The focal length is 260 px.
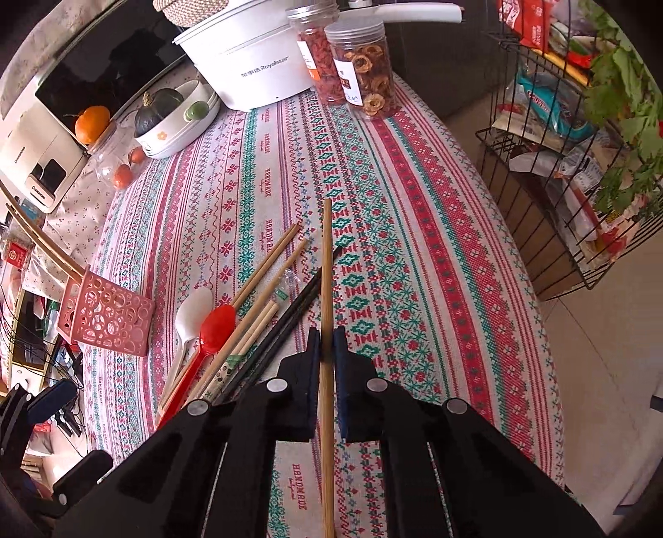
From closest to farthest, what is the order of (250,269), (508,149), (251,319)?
(251,319) → (250,269) → (508,149)

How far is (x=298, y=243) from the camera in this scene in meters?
0.22

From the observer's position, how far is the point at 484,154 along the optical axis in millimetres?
335

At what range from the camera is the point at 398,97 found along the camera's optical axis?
0.26 meters

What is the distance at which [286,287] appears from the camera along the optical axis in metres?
0.20

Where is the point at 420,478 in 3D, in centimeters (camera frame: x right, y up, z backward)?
(2.1, -4.6, -4.0)

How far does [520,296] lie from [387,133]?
207mm

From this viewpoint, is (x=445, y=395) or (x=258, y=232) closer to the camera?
(x=445, y=395)

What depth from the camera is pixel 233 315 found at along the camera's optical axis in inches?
8.03

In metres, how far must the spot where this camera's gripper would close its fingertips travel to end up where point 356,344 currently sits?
0.05

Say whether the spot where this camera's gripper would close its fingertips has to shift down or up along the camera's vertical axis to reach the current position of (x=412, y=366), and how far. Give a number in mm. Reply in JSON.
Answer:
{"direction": "down", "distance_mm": 25}

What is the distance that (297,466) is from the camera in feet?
0.48

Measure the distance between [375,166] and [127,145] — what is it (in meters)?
0.48

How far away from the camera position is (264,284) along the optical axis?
0.21 meters

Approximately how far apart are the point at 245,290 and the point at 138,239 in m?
0.23

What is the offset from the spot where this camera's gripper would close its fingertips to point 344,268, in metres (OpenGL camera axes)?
(0.013, 0.040, -0.066)

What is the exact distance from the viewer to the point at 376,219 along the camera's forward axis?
0.20 meters

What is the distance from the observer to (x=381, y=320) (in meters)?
0.17

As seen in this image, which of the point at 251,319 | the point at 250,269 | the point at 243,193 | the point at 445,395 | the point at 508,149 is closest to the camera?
the point at 445,395

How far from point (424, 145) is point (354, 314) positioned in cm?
18.0

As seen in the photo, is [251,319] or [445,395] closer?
[445,395]

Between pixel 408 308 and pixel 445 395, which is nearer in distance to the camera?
pixel 445 395

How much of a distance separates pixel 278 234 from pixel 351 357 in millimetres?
159

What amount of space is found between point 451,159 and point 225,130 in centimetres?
32.3

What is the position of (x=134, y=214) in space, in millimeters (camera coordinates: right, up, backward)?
(-321, 98, -328)

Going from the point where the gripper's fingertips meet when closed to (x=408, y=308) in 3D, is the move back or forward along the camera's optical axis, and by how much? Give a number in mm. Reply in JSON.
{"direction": "forward", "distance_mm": 42}

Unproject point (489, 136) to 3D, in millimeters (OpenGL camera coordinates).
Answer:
(267, 226, -313)
